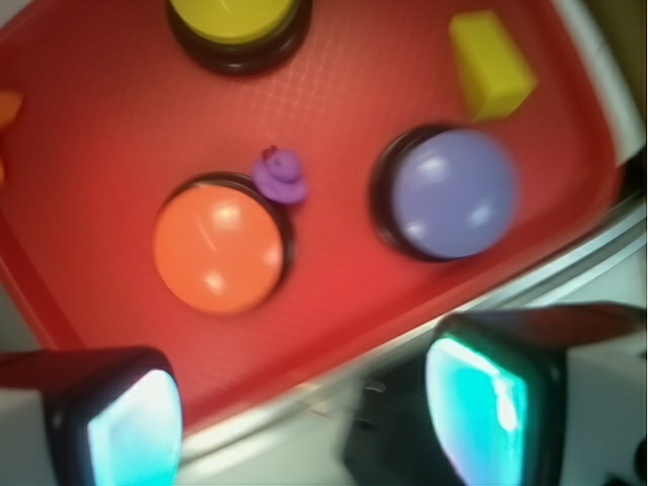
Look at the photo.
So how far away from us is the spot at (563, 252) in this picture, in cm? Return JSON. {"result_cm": 21.0}
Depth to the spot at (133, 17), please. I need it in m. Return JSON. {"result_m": 0.197}
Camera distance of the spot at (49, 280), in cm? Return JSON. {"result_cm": 21.6}
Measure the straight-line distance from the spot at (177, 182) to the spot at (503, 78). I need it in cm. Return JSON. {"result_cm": 20.9}
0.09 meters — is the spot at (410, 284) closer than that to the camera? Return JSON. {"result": false}
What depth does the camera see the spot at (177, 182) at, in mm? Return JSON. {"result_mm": 210}
